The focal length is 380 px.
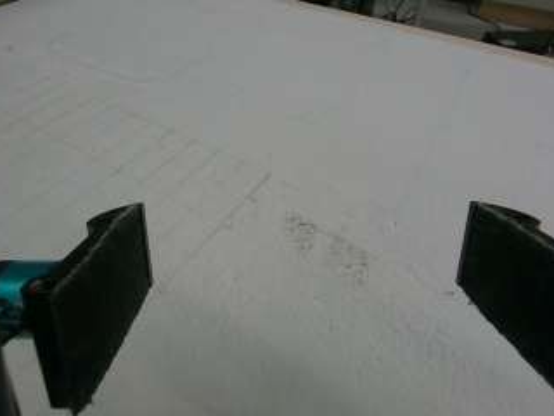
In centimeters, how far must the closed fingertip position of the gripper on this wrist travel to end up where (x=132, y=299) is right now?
4.9

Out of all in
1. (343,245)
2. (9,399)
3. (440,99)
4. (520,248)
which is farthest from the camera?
(440,99)

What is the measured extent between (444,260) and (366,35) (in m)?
0.269

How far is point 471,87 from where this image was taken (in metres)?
0.306

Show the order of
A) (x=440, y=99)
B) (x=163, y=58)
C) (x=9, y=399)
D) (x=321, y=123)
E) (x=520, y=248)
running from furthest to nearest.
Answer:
(x=163, y=58)
(x=440, y=99)
(x=321, y=123)
(x=520, y=248)
(x=9, y=399)

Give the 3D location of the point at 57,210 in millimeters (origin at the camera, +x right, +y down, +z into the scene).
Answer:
(-118, 1, 198)

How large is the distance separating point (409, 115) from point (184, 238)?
186mm

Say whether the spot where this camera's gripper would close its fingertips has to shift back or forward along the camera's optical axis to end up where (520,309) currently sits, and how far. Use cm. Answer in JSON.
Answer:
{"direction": "back", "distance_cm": 3.3}

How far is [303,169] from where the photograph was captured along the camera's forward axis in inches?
9.03

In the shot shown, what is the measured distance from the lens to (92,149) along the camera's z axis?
0.768ft

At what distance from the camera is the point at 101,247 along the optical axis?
75mm

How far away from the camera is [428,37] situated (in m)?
0.373

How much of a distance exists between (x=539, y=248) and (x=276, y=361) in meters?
0.104

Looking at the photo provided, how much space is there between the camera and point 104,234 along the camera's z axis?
3.07 inches

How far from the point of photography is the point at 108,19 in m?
0.384

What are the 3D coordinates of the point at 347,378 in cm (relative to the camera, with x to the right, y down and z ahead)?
(2.7, 6.5, 14.4)

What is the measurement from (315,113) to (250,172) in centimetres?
8.0

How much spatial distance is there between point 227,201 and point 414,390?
12.5cm

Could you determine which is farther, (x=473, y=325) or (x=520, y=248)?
(x=473, y=325)

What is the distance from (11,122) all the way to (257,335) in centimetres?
23.1

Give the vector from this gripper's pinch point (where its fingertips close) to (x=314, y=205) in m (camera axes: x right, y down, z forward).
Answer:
(0.015, -0.008, 0.096)

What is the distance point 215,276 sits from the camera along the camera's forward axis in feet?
0.570

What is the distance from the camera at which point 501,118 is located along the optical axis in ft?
0.903

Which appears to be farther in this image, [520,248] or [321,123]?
[321,123]

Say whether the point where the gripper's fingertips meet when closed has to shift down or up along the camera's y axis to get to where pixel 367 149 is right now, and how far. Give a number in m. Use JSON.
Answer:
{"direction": "up", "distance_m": 0.044}

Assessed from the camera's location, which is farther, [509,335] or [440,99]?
[440,99]

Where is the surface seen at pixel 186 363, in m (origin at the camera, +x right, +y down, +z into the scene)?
(-0.036, 0.061, 0.146)
